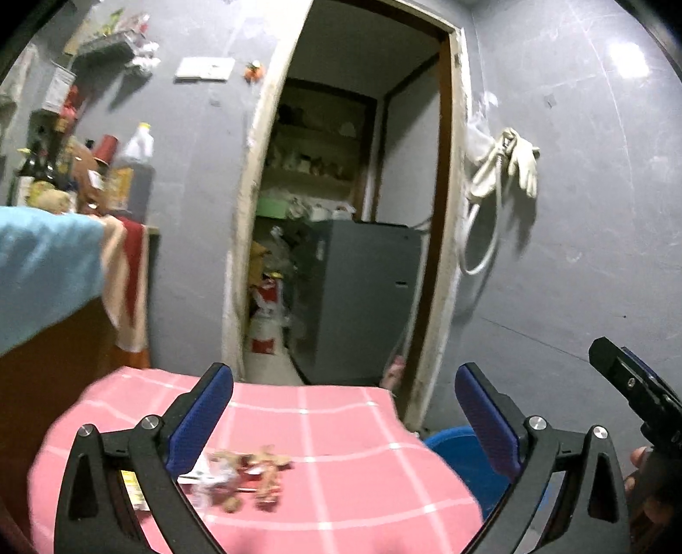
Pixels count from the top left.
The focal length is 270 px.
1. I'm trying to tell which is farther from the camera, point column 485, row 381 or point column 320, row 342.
Point column 320, row 342.
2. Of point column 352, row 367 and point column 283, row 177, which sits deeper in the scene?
Point column 283, row 177.
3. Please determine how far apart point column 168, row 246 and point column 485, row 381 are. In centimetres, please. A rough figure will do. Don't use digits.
Seventy-four centimetres.
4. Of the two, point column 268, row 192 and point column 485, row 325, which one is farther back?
Point column 268, row 192.
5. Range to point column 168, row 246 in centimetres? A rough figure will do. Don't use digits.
Sixty-one centimetres.
